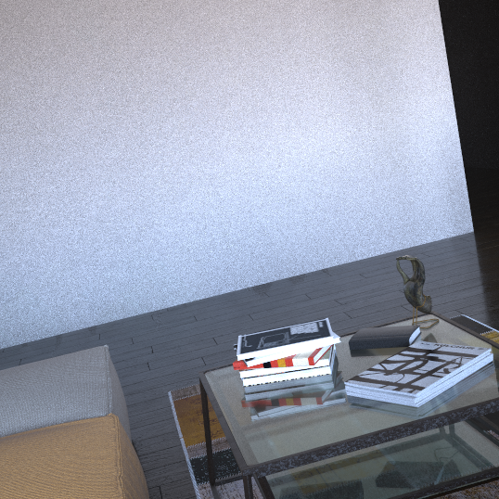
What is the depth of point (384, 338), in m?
2.361
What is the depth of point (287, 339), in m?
2.300
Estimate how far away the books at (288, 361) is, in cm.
232.2
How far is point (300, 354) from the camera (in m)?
2.303
